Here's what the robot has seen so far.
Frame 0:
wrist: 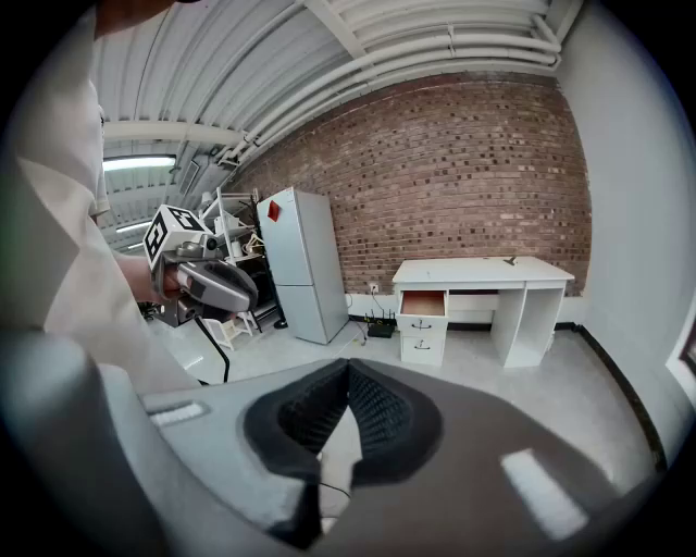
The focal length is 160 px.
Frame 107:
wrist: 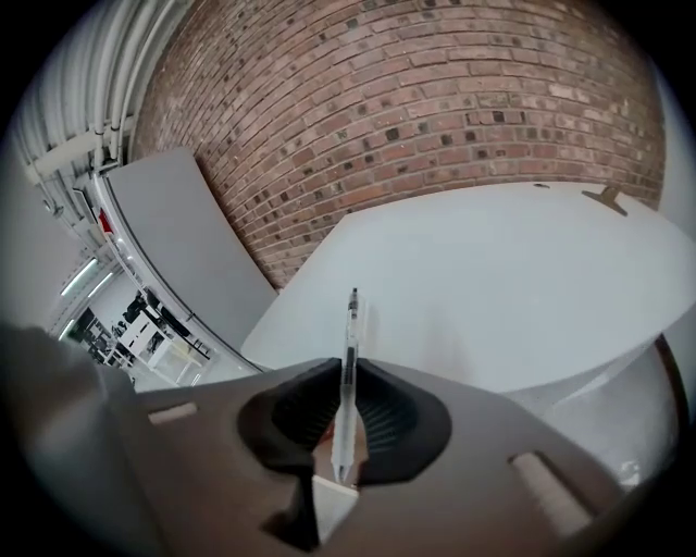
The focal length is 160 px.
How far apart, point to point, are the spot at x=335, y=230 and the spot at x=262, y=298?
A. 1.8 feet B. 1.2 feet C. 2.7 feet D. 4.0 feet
C
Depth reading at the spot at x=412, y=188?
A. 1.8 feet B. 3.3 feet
A
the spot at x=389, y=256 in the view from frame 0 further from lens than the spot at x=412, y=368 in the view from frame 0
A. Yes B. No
A
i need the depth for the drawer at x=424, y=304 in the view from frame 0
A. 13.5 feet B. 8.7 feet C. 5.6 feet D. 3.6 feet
D
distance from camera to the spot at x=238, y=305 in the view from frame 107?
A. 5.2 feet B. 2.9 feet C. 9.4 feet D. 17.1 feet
B
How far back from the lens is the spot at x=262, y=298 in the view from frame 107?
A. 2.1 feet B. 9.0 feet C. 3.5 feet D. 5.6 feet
C
